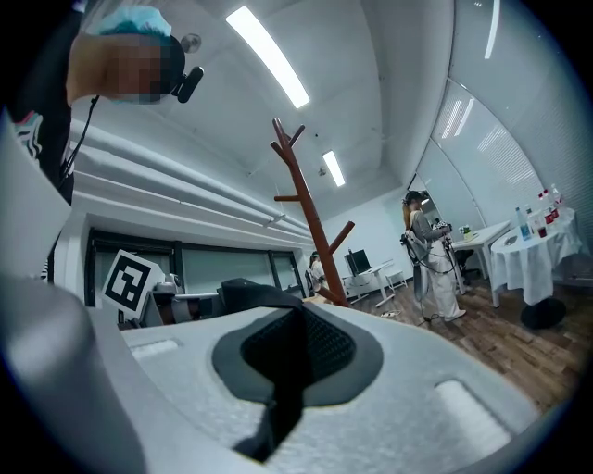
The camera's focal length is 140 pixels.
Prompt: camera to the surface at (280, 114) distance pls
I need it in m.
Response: Approximately 1.83 metres.

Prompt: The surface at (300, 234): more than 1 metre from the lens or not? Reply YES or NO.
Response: YES.

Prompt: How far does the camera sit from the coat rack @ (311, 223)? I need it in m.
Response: Approximately 0.36 metres.

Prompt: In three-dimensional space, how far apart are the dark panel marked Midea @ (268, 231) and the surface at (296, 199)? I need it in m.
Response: This photo doesn't show any dark panel marked Midea.

